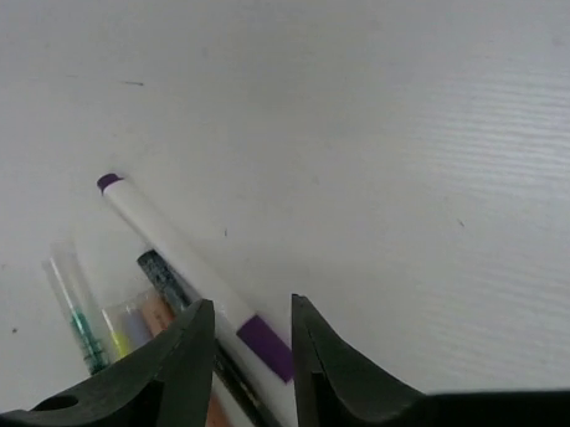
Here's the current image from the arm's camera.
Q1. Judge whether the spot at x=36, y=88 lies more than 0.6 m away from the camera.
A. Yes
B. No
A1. B

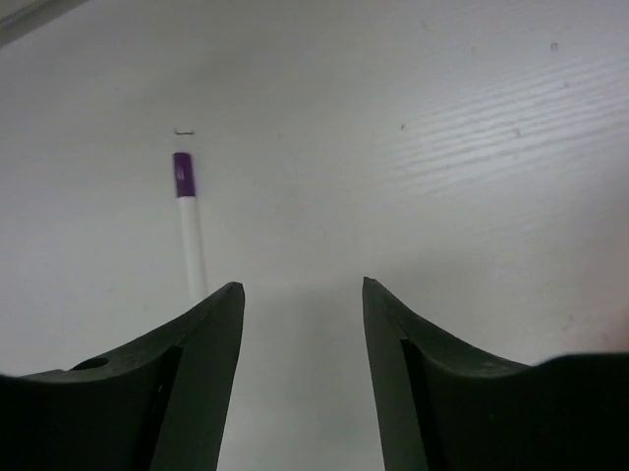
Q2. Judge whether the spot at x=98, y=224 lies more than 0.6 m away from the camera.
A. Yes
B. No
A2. B

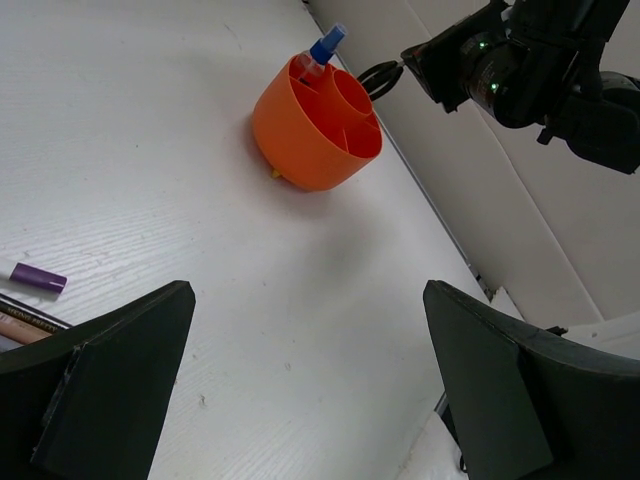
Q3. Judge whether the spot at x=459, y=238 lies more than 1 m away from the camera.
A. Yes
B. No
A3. B

